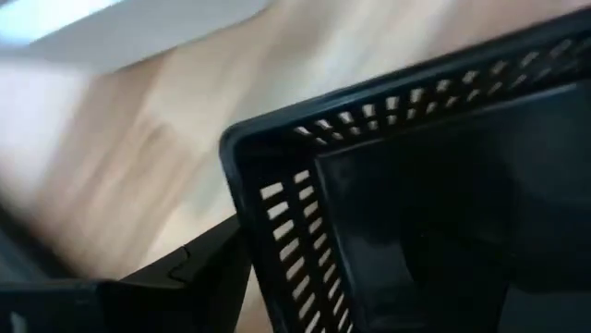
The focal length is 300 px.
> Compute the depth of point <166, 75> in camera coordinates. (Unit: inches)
5.9
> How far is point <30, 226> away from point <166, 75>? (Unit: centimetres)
13.7
